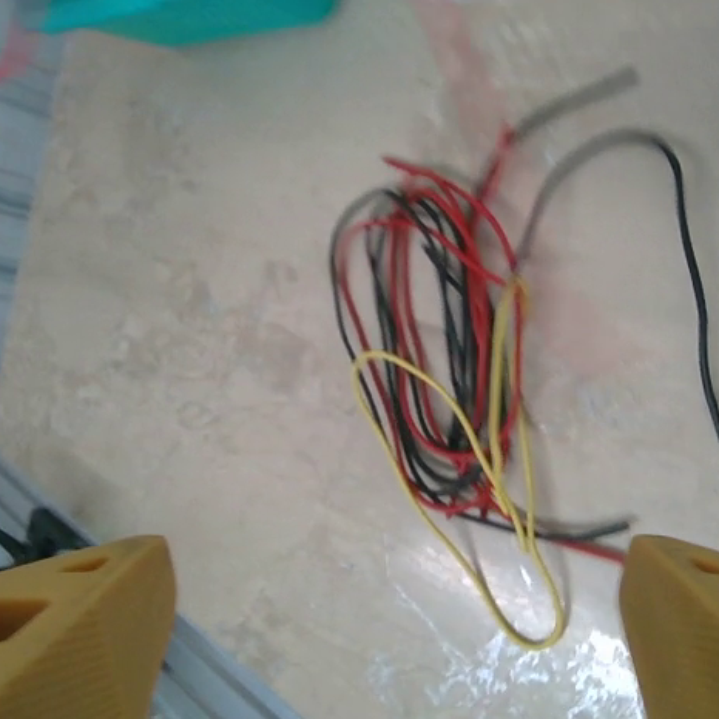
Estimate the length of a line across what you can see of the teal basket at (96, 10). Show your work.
Actual size: about 18.8 cm
Opposite edges: (45, 12), (329, 12)
Apparent size = 329 - 45 = 284 px
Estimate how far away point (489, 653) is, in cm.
29.0
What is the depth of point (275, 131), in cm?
41.4
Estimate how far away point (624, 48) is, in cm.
27.7
